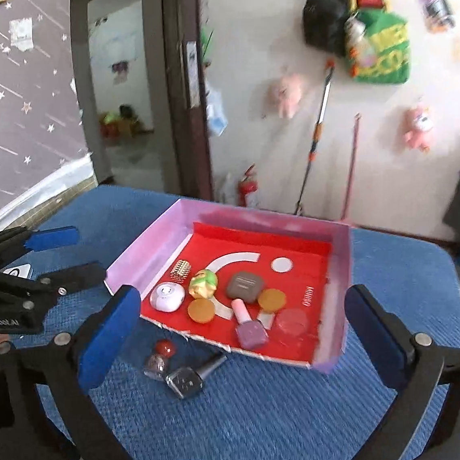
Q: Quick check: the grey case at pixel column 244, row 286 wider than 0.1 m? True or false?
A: false
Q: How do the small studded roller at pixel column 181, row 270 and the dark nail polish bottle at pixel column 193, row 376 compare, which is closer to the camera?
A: the dark nail polish bottle
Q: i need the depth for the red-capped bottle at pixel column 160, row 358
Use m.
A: approx. 0.236 m
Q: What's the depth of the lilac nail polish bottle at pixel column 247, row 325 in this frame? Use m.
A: approx. 0.271 m
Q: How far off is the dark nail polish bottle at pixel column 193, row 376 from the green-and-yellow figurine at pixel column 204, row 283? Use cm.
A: approx. 12.7 cm
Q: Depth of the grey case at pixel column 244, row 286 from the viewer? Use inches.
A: approx. 12.9 in
